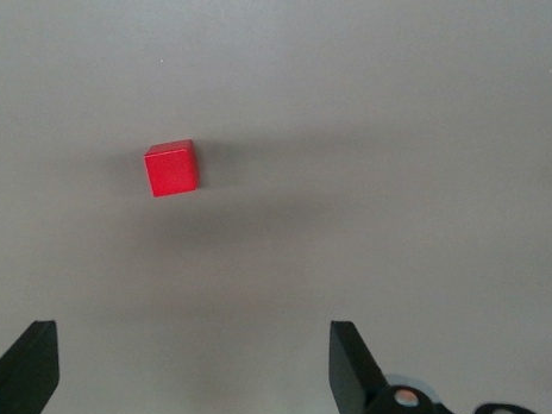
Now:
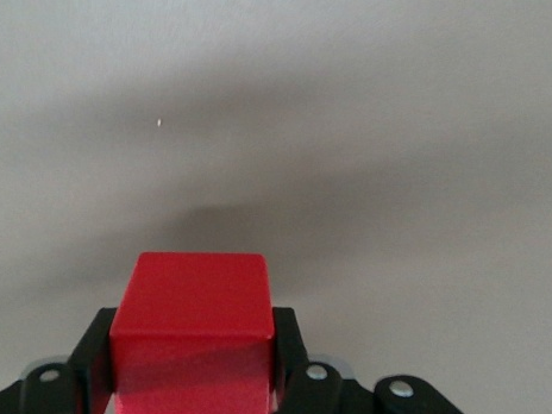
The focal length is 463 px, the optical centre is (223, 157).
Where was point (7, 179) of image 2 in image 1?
[87, 73]
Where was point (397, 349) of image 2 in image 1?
[255, 198]
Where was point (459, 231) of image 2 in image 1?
[291, 141]
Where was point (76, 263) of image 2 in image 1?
[109, 121]
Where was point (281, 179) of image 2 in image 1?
[211, 98]
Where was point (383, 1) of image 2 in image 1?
[268, 26]
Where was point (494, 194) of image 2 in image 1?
[309, 126]
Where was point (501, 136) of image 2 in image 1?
[315, 98]
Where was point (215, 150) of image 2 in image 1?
[184, 78]
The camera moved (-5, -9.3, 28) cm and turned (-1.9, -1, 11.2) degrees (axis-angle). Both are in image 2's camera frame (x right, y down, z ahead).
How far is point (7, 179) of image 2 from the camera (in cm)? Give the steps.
Match in image 1: (87, 73)
Lens distortion: small
Corrected for the turn = (87, 73) rotated by (1.9, 1, -11.2) degrees = (80, 85)
Parallax in y = 85 − 179 = -94 px
Pixels from centre = 85 − 157 = -72 px
Depth = (focal length × move down − pixels from centre × move ahead) / parallax = (463 × (-9.3) − (-72) × 28) / (-94) = (-4305.9 − (-2016)) / (-94) = -2289.9 / (-94) = 24.4 cm
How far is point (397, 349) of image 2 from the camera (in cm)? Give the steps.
Match in image 1: (255, 198)
Lens distortion: small
Corrected for the turn = (255, 198) rotated by (1.9, 1, -11.2) degrees = (269, 175)
Parallax in y = 175 − 349 = -174 px
Pixels from centre = 175 − 157 = 18 px
Depth = (focal length × move down − pixels from centre × move ahead) / parallax = (463 × (-9.3) − 18 × 28) / (-174) = (-4305.9 − 504) / (-174) = -4809.9 / (-174) = 27.6 cm
